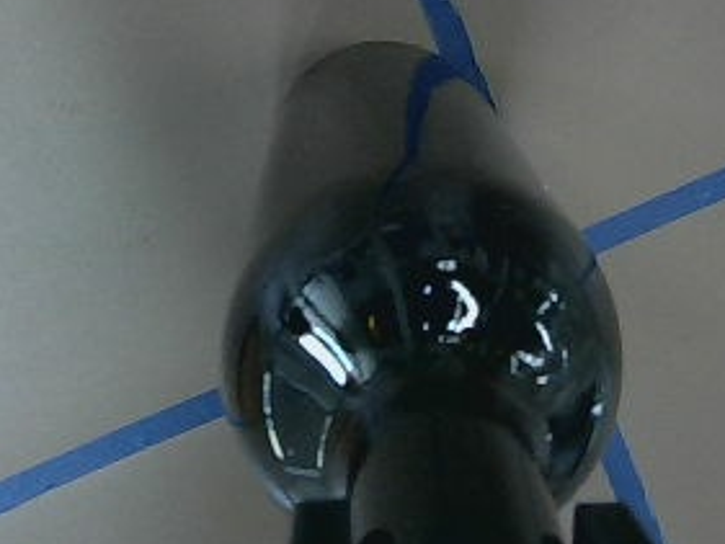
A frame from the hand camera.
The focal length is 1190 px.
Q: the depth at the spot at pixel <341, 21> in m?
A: 0.342
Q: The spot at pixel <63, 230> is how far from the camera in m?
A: 0.358
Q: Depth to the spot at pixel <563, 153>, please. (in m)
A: 0.365
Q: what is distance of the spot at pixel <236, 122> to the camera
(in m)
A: 0.350
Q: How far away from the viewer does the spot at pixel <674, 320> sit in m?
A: 0.390
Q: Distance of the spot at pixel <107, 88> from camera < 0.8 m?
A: Yes.
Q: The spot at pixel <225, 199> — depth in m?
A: 0.359
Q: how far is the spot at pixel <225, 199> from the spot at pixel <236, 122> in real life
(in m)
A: 0.024
